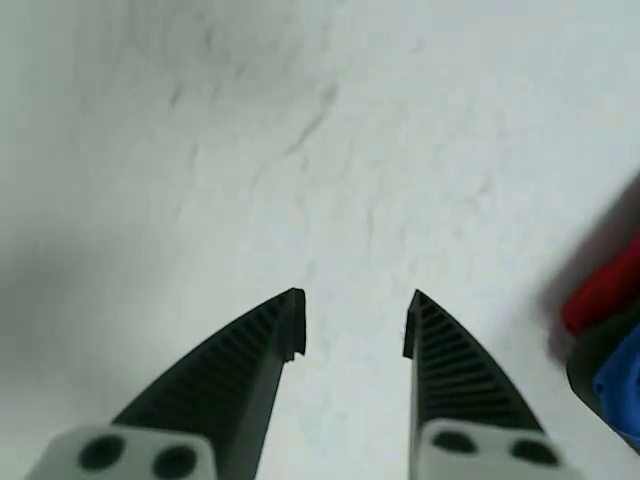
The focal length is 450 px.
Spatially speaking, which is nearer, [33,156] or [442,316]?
[442,316]

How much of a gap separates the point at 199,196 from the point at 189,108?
0.142 feet

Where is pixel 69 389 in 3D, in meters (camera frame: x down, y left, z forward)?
(0.075, 0.131, 0.227)

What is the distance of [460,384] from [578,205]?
0.653 feet

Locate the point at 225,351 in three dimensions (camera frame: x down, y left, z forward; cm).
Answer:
(2.6, 2.4, 10.4)

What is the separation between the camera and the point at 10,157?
215 millimetres

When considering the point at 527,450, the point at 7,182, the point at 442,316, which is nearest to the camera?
the point at 527,450

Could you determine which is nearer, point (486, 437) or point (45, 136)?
point (486, 437)

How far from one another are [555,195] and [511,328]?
77 millimetres

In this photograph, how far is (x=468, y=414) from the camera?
85 millimetres

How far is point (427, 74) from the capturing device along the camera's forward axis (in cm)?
23.5

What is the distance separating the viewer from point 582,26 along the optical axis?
0.796 feet

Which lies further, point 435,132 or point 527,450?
point 435,132

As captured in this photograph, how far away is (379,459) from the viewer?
25.1cm

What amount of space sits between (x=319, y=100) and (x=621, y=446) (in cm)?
26.8

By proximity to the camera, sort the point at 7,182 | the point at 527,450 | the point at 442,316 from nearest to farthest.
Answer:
the point at 527,450, the point at 442,316, the point at 7,182

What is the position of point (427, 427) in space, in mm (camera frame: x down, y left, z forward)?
(32, -17, 79)

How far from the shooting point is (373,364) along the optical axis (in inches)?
9.68

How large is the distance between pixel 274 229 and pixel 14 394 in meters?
0.153

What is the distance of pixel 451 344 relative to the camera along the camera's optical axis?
106 millimetres

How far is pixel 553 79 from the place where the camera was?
0.243 meters

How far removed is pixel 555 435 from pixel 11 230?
0.311 meters

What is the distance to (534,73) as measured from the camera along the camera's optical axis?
0.793 feet
